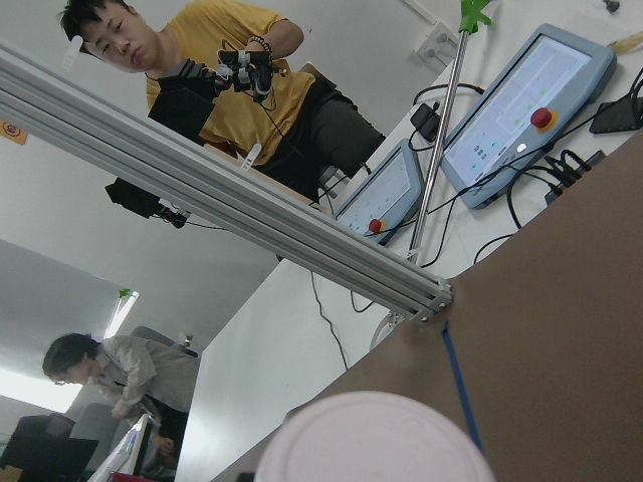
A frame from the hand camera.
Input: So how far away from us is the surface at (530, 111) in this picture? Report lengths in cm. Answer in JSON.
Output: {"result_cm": 74.4}
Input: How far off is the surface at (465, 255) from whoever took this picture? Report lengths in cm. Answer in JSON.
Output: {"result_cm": 77.5}
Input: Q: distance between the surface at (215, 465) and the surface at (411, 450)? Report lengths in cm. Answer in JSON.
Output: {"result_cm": 125.2}
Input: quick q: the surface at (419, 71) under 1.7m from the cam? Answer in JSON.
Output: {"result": false}
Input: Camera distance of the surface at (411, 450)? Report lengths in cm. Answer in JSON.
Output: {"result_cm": 14.1}
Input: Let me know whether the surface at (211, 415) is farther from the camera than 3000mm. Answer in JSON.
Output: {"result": false}
